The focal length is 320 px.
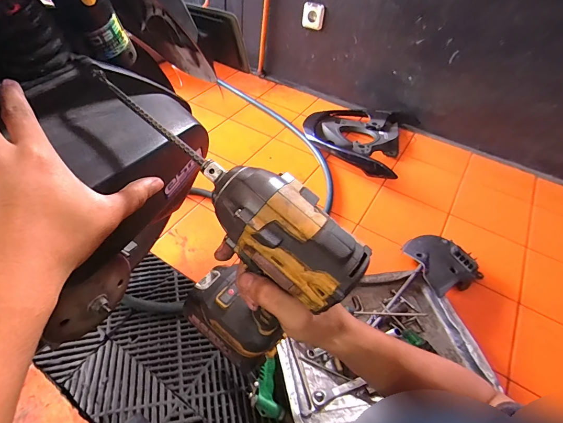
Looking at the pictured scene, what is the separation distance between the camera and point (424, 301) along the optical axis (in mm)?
756

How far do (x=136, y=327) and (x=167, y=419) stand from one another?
0.190 meters

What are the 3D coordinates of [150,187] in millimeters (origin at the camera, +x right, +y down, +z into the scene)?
(-110, -20, 261)

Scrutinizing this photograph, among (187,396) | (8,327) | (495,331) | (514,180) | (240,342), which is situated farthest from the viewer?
(514,180)

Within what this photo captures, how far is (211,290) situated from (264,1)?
122.9cm

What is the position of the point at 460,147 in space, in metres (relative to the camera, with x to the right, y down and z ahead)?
(0.579, -0.207, 1.131)

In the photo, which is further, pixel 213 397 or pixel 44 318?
pixel 213 397

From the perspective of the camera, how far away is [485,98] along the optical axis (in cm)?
114.4

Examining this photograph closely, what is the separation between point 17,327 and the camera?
15.5 centimetres

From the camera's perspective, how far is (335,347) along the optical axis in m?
0.288

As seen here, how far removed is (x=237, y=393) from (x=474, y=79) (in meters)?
1.116

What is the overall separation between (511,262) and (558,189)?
31.4 centimetres

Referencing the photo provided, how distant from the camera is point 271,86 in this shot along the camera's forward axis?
1.354 m

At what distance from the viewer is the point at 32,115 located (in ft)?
0.690

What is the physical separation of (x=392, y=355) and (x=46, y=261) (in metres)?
0.297

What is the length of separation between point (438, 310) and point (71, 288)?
703 mm

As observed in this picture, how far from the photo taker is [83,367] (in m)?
0.575

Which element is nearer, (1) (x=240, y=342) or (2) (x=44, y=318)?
(2) (x=44, y=318)

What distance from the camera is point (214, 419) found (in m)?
0.555

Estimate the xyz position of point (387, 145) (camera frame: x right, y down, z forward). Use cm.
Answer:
(35.4, -22.2, 114.3)

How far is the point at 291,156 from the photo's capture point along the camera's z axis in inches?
42.25

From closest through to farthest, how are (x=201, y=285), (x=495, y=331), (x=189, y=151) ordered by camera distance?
(x=189, y=151) → (x=201, y=285) → (x=495, y=331)

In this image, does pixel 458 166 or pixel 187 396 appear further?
pixel 458 166
